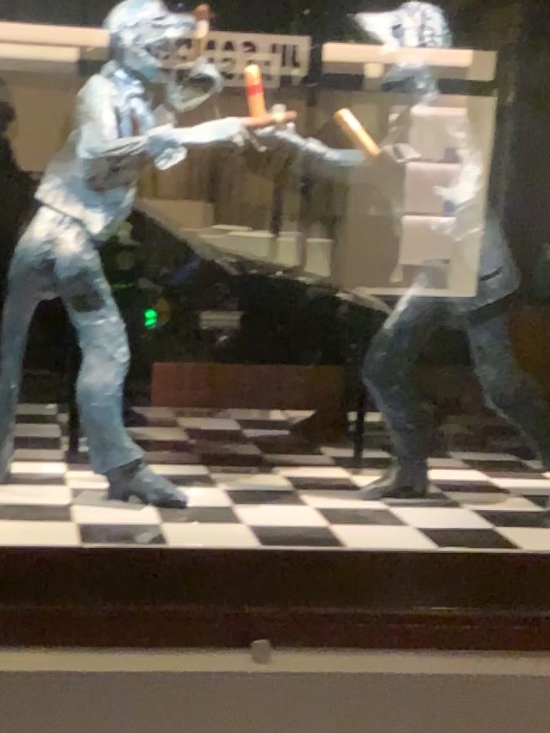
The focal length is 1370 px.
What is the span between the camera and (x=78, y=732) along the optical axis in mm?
2109

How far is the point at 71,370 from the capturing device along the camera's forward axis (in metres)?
2.54

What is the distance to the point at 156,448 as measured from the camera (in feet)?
10.8

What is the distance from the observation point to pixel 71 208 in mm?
2150

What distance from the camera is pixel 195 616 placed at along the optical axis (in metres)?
2.25

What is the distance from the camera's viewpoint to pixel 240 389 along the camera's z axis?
3.88 meters

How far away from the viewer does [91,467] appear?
253 centimetres

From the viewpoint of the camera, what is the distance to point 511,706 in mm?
2236

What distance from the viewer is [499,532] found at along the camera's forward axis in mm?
2424
